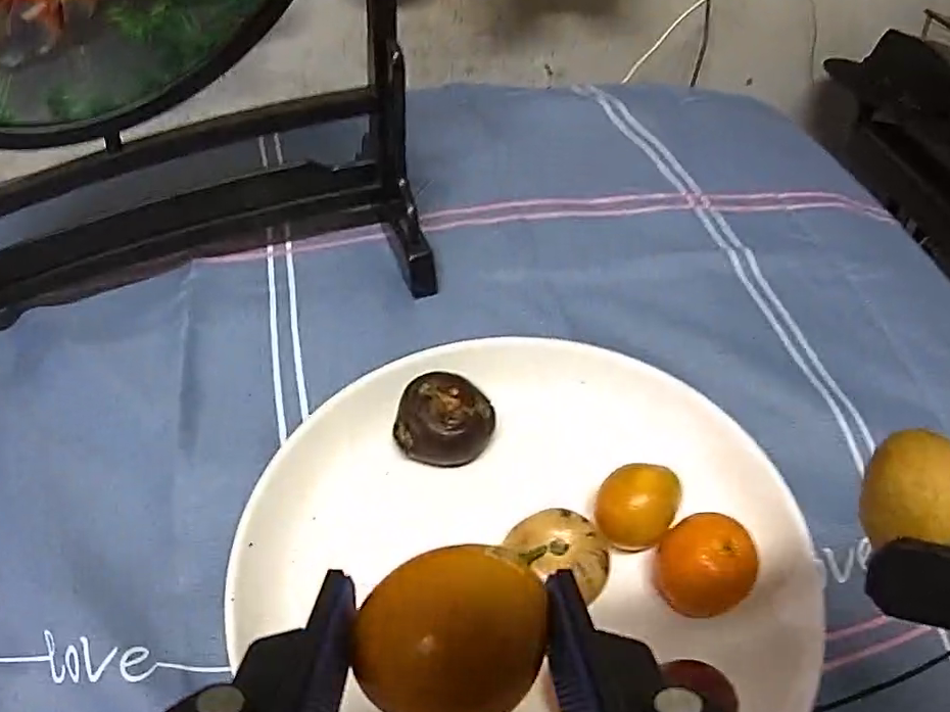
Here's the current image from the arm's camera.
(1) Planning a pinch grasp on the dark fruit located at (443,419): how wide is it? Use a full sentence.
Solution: To fit around the dark fruit located at (443,419), the fingers should spread 4.5 cm.
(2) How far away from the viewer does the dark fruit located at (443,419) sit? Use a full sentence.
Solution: In this image, the depth of the dark fruit located at (443,419) is roughly 28.9 cm.
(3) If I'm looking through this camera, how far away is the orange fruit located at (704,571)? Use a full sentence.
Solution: The estimated depth of the orange fruit located at (704,571) from the camera is 23.8 cm.
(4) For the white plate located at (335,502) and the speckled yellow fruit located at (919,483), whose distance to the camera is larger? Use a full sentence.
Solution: Depth comparison of the white plate located at (335,502) and the speckled yellow fruit located at (919,483): the farther is the white plate.
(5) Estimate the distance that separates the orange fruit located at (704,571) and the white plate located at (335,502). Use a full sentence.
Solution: The orange fruit located at (704,571) and the white plate located at (335,502) are 16.5 cm apart.
